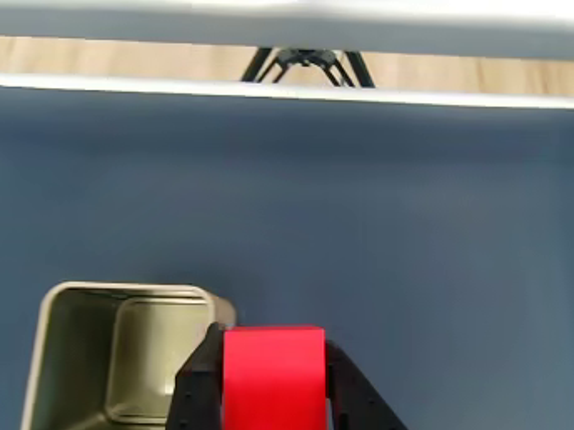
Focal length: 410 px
Given point (197, 117) and point (509, 362), return the one farther from the camera.
Point (197, 117)
What distance separates point (394, 205) from the camera?
Around 0.301 m
Let me know the depth of point (20, 234).
Around 0.290 m
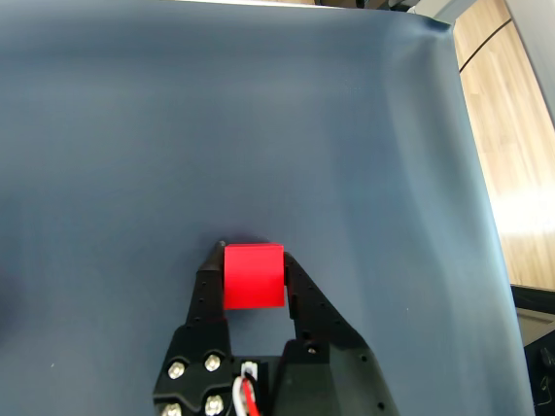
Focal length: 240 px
Given point (483, 216) and point (204, 248), return the one farther from the camera.
Point (483, 216)
What distance separates point (404, 345) from the camera?
Around 0.177 m
Let me know the depth of point (198, 224).
Around 0.151 m
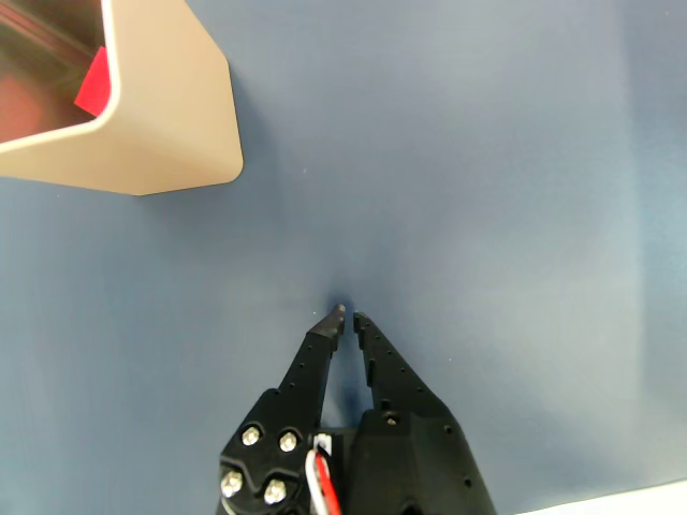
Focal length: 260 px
What distance separates point (558, 200) from the camera?
Around 0.153 m
Let me know the depth of point (605, 298).
Around 0.153 m
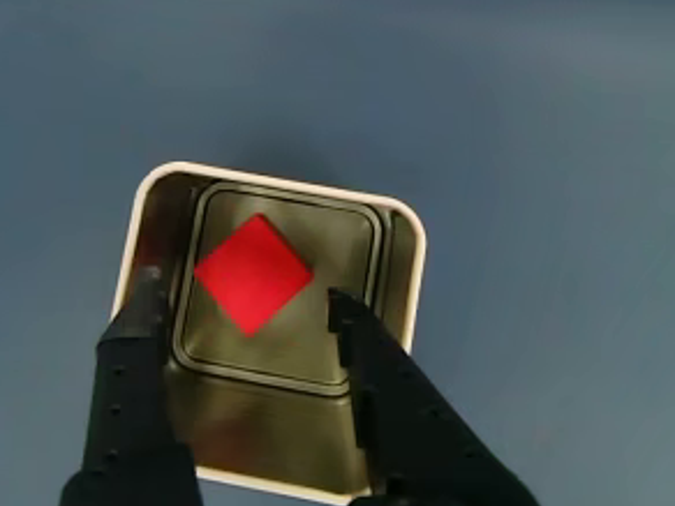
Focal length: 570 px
What distance separates point (595, 384) from the camera?
Around 0.226 m
Let me know the depth of point (52, 38).
Around 0.196 m
